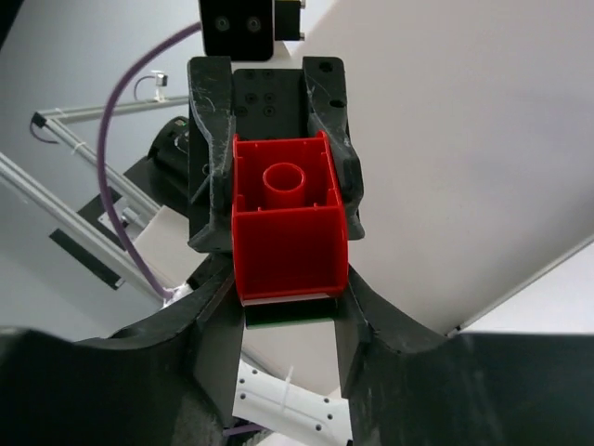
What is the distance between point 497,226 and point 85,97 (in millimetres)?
2216

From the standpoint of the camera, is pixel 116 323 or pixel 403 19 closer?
pixel 403 19

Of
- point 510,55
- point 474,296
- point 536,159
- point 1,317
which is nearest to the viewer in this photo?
point 510,55

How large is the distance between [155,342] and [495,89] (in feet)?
2.137

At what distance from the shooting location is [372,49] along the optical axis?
58.2cm

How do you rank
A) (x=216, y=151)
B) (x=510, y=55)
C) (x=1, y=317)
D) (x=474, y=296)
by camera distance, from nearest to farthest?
(x=216, y=151), (x=510, y=55), (x=474, y=296), (x=1, y=317)

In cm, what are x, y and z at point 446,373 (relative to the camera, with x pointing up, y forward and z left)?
(-1.5, 3.7, -1.4)

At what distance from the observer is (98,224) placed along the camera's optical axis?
33.00 inches

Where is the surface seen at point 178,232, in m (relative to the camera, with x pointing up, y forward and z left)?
(-0.024, 0.698, 0.243)

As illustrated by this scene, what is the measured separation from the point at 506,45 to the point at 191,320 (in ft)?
2.129

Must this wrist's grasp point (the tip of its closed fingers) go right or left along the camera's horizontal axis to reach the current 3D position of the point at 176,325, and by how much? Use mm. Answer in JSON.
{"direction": "left", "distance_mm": 23}

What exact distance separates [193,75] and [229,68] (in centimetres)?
1.9

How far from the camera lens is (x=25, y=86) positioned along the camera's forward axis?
6.849ft

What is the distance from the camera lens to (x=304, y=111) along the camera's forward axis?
20.1 cm

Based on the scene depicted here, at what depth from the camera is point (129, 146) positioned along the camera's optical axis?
6.172ft

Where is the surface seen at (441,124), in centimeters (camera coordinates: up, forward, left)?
(16.0, 60.5, -22.7)

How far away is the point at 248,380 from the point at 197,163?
356 millimetres

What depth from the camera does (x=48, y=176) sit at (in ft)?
7.423

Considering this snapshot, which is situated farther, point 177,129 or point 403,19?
point 403,19

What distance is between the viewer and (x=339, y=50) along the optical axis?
589 millimetres

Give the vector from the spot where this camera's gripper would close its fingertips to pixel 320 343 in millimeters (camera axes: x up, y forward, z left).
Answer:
(-248, 642, -39)

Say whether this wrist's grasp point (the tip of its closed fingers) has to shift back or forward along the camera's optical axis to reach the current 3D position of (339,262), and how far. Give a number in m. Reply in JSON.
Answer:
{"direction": "back", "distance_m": 0.039}

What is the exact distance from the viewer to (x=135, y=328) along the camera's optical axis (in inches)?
3.09

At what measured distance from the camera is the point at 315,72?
192 millimetres

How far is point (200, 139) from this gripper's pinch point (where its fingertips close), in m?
0.083

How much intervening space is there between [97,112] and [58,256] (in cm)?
167.6

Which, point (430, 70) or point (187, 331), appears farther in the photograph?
point (430, 70)
